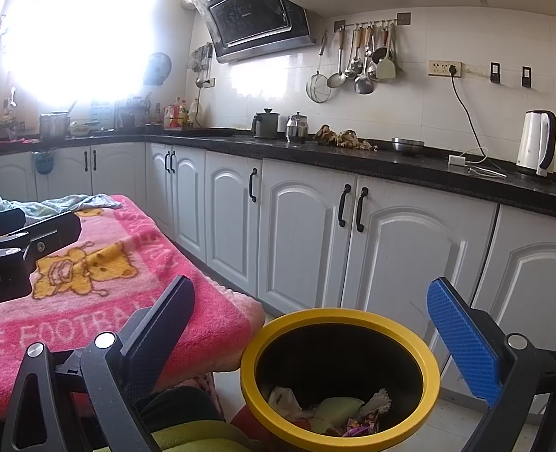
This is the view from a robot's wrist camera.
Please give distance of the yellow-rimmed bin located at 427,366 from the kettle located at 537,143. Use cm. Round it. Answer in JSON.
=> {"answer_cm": 85}
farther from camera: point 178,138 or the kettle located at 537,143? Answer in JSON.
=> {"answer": "point 178,138"}
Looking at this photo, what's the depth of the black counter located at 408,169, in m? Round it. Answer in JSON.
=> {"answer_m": 0.65}
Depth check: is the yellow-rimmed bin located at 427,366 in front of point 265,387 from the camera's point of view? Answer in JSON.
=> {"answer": true}
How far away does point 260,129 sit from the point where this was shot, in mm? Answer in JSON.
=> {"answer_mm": 1576}
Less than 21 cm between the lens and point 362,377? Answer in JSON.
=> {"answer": false}
